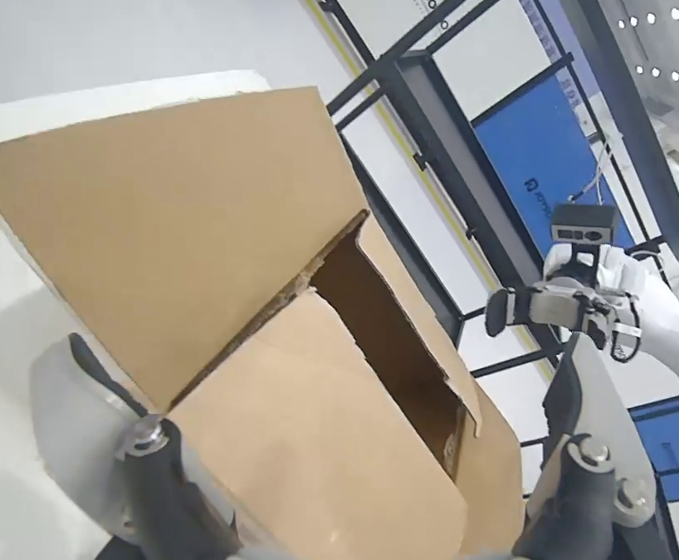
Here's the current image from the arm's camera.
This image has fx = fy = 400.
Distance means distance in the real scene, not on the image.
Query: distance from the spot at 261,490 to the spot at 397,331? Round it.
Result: 30 centimeters
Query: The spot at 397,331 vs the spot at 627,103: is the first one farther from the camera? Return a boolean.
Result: false
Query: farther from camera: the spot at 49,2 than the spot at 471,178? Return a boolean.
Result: true
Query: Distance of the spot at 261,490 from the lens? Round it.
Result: 20 centimeters
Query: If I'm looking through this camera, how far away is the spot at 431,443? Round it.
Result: 39 centimeters
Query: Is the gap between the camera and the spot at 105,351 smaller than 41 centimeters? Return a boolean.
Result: true
